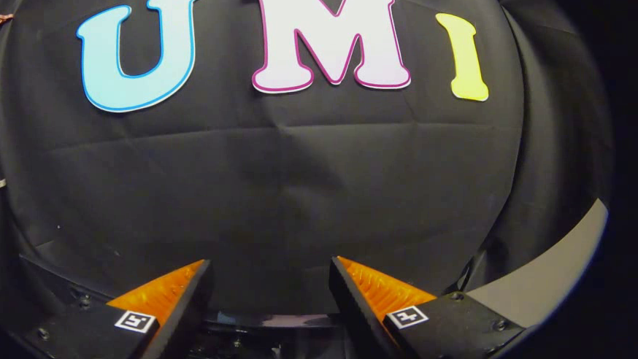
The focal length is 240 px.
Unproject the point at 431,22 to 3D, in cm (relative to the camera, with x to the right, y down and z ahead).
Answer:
(31.8, -43.8, 43.1)

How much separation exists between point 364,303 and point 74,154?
630mm

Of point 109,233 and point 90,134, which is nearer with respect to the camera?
point 90,134

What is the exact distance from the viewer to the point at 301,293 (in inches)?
23.25

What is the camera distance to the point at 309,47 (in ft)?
1.281

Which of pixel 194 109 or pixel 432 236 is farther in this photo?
pixel 432 236

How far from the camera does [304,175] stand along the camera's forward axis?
481 mm

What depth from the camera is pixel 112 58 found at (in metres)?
0.287

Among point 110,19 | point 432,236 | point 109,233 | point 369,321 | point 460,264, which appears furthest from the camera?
point 460,264

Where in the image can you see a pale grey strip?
[550,272]

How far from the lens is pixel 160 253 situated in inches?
18.28

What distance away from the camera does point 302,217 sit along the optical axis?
1.680 feet

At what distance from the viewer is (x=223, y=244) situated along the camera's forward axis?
49.2 cm

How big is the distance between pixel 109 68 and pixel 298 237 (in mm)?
605

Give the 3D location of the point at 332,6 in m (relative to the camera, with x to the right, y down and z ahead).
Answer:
(0.052, -0.403, 0.371)

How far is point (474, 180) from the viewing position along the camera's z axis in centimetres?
61.3

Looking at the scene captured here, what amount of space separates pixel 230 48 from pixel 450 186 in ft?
2.123

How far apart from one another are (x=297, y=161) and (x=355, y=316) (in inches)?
15.42
